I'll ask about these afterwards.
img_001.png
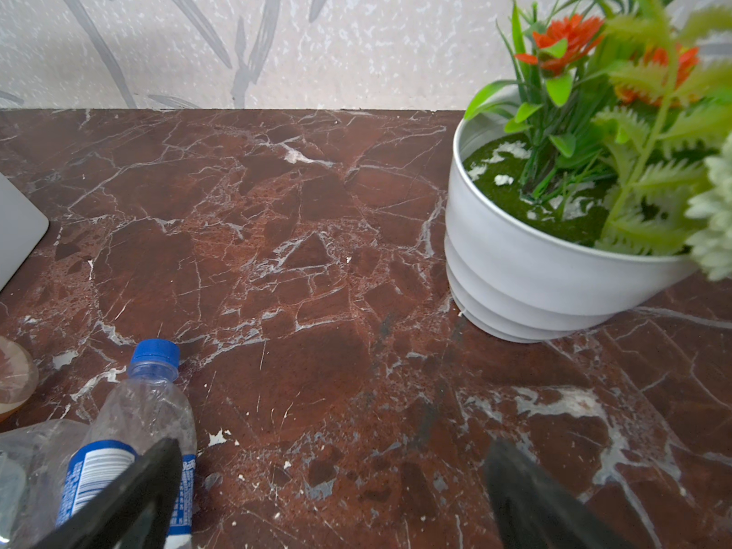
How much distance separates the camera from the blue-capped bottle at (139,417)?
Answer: 16.5 centimetres
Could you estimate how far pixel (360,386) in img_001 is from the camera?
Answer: 21.8 centimetres
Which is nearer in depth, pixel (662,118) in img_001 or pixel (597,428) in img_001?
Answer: pixel (662,118) in img_001
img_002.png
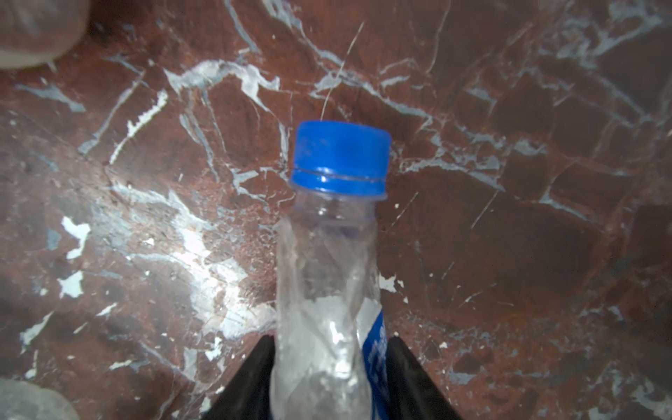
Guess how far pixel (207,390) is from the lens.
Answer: 12.1 centimetres
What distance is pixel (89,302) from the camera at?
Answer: 10.5 centimetres
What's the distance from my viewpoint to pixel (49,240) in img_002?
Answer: 9.7 centimetres
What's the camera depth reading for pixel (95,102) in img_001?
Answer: 48.2 centimetres
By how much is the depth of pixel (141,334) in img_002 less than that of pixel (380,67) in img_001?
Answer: 29.4 centimetres
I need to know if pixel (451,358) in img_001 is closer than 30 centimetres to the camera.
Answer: yep
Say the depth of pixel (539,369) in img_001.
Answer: 22.6 centimetres
